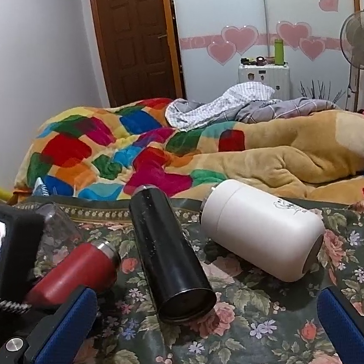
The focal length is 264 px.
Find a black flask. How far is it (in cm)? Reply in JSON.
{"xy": [171, 262], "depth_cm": 26.3}
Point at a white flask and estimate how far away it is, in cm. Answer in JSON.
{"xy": [264, 228], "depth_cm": 26.7}
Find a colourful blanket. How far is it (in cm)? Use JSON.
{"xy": [137, 156], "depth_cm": 74.8}
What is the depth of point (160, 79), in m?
2.465
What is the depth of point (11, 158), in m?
1.350
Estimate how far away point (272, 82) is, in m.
1.584
